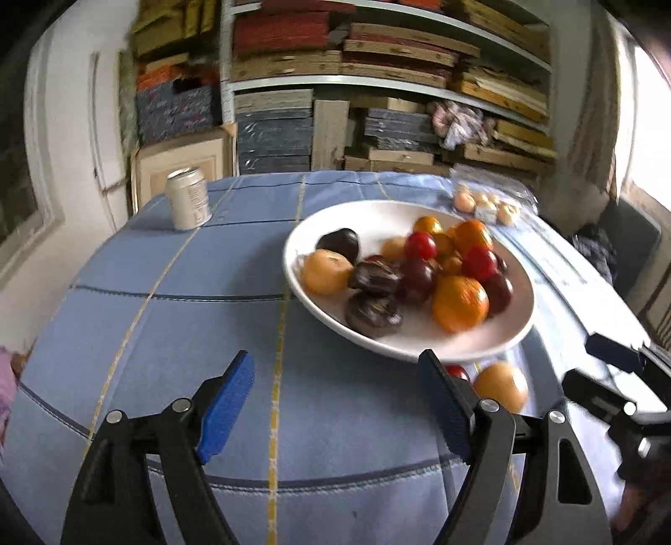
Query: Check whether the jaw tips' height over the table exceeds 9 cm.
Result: no
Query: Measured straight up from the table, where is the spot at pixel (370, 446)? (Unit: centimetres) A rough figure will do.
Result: 0 cm
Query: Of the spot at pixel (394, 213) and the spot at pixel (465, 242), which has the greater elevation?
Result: the spot at pixel (465, 242)
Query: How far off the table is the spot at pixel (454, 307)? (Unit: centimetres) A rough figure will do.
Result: 4 cm
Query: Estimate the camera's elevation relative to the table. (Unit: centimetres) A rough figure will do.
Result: 17 cm
